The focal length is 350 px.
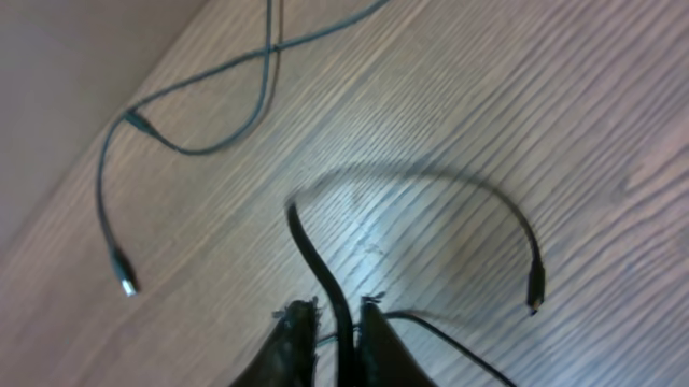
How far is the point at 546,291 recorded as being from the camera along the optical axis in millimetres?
255

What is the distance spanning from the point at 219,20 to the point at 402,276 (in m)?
0.29

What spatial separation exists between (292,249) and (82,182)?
235 mm

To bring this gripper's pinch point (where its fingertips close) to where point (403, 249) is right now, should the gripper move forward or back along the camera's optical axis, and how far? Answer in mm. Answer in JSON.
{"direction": "forward", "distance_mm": 185}

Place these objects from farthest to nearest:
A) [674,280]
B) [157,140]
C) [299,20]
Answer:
[157,140]
[299,20]
[674,280]

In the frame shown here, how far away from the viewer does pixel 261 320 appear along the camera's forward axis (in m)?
0.30

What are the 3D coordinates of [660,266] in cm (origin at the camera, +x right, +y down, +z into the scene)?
(22.3, 5.2, 24.1)

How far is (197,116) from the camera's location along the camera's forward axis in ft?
1.07

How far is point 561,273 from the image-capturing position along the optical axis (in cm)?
25.4

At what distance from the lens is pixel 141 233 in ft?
1.09

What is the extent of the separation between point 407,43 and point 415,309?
21.7 centimetres

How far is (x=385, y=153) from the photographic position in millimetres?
288

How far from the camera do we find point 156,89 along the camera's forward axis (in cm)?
33.9

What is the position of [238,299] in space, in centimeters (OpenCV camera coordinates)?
(-9.1, 9.5, 30.6)

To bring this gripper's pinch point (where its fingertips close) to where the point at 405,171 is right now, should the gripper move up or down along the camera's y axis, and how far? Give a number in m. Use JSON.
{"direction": "up", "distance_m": 0.051}

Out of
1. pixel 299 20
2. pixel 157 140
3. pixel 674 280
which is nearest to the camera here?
pixel 674 280

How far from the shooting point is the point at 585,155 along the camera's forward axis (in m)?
0.26

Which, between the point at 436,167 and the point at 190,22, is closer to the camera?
the point at 436,167

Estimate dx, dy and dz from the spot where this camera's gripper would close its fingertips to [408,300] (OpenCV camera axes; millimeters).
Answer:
(53, 51, 181)

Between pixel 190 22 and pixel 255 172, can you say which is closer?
pixel 255 172

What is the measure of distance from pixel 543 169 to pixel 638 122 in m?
0.07

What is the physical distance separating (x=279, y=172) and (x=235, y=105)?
3.03 inches

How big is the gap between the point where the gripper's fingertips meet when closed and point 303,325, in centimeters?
2.2

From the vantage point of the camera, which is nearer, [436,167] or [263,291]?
[436,167]

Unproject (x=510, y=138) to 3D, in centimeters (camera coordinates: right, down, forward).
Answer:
(13.1, -4.1, 26.8)

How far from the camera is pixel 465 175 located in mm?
273

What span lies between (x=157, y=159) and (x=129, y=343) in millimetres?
176
